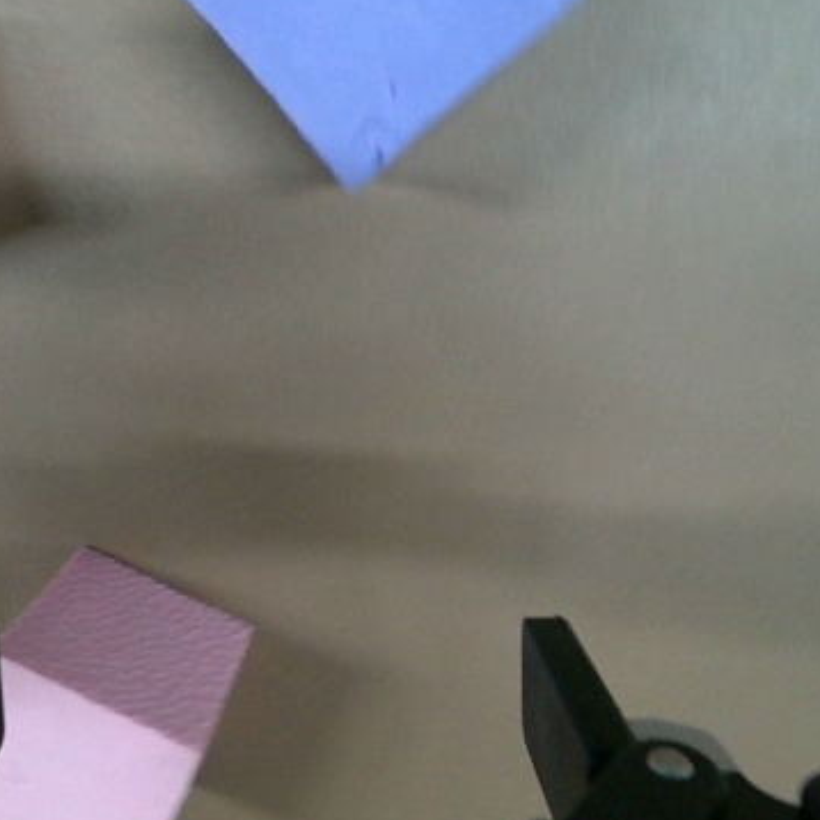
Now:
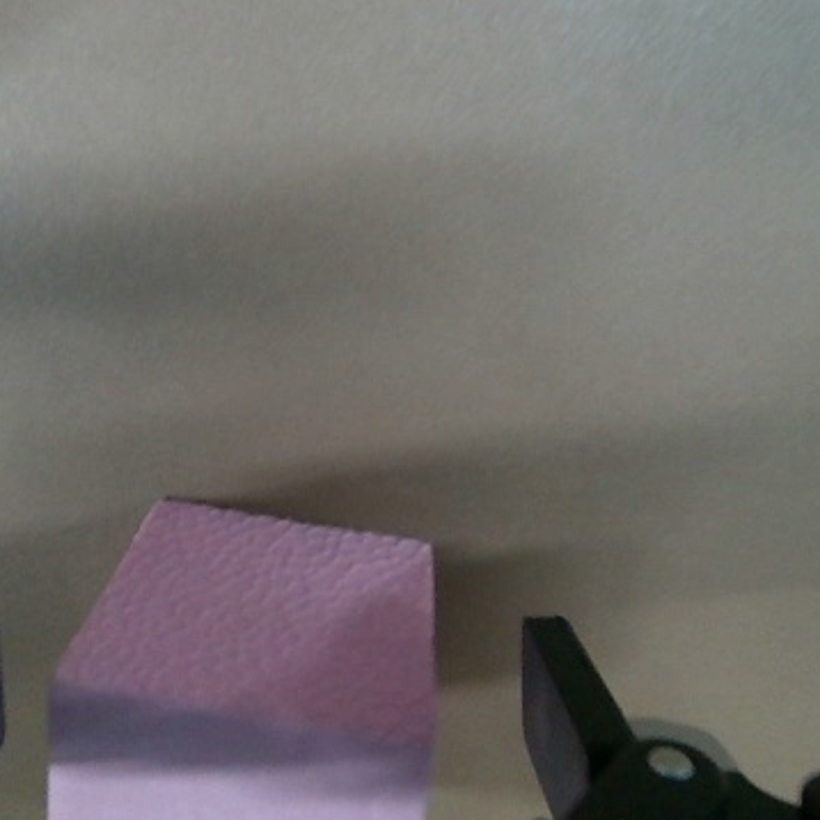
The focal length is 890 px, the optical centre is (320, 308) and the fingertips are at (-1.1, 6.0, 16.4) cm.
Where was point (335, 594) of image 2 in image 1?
[178, 644]
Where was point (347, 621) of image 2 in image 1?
[179, 664]
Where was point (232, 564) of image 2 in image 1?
[119, 606]
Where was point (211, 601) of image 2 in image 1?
[98, 627]
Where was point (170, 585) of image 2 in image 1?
[76, 609]
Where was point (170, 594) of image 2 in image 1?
[74, 615]
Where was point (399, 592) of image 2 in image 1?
[219, 654]
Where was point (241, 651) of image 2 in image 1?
[107, 665]
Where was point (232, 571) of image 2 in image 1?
[117, 611]
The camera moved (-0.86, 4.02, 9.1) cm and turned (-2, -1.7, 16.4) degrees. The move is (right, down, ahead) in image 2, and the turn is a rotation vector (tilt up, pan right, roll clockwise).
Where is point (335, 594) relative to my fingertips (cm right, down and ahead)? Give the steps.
Match in image 1: (178, 644)
Lens distortion: small
With the camera's turn undone = (178, 644) rotated by (2, 1.7, -16.4) degrees = (301, 631)
Shift in y = 631 - 594 = 37 px
Pixels from centre = 631 - 308 = 323 px
Depth = (focal length * move down - pixels from centre * move ahead) / shift = (890 * 4.02 - 323 * 9.1) / 37 = (3577.8 - 2939.3) / 37 = 638.5 / 37 = 17.3 cm
Right of the camera = (x - centre x) * depth / focal length = (335 - 320) * 17.3 / 890 = 0.3 cm
Down from the camera = (y - centre y) * depth / focal length = (594 - 308) * 17.3 / 890 = 5.6 cm
Offset = (right, down, depth) - fingertips = (0.3, 5.6, 17.3) - (-1.1, 6.0, 16.4) = (1.4, -0.4, 0.9) cm
Is that point where the fingertips would close? maybe
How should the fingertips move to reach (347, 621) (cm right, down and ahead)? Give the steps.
Match in image 1: (179, 664)
Lens distortion: small
With the camera's turn undone = (179, 664) rotated by (2, 1.7, -16.4) degrees = (307, 649)
Shift in x = 307 - 347 = -40 px
Pixels from centre = 307 - 320 = -13 px
Depth = (focal length * move right - pixels from centre * move ahead) / shift = (890 * (-0.86) - (-13) * 9.1) / (-40) = (-765.4 - (-118.3)) / (-40) = -647.1 / (-40) = 16.2 cm
Right of the camera = (x - centre x) * depth / focal length = (347 - 320) * 16.2 / 890 = 0.5 cm
Down from the camera = (y - centre y) * depth / focal length = (621 - 308) * 16.2 / 890 = 5.7 cm
Offset = (right, down, depth) - fingertips = (0.5, 5.7, 16.2) - (-1.1, 6.0, 16.4) = (1.6, -0.3, -0.2) cm
Is that point where the fingertips would close? yes
